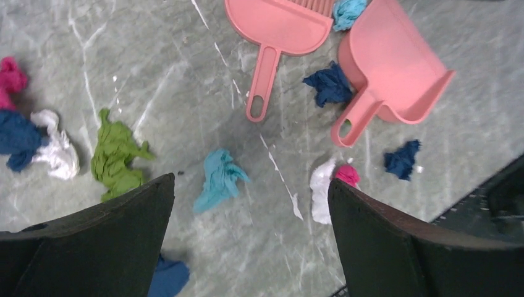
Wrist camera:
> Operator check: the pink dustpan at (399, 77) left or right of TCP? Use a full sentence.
With respect to the fingers, the pink dustpan at (399, 77) is located on the right.
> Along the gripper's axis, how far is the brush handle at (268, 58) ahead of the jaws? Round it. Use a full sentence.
The forward distance from the fingertips along the gripper's pointing direction to the brush handle at (268, 58) is 7 in.
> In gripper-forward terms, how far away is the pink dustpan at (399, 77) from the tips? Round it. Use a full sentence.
Projected onto the approach axis, the distance from the fingertips to the pink dustpan at (399, 77) comes to 8 in.
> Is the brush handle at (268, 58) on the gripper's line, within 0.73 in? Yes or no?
No
